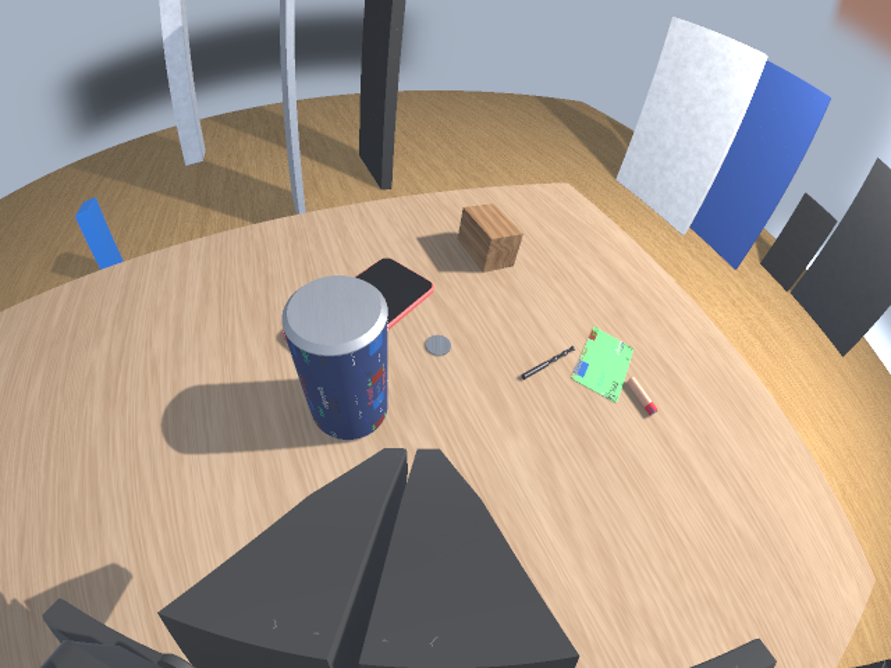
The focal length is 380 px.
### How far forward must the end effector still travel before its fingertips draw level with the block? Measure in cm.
32.8 centimetres

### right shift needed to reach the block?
yes

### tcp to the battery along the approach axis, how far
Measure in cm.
23.4 centimetres

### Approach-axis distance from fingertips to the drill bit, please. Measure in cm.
25.6 centimetres

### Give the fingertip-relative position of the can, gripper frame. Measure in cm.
4.9 centimetres left, 1.0 centimetres up and 10.3 centimetres forward

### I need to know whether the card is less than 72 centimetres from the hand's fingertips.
yes

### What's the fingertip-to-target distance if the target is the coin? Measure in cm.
26.3 centimetres

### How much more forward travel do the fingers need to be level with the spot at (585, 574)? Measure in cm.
11.0 centimetres

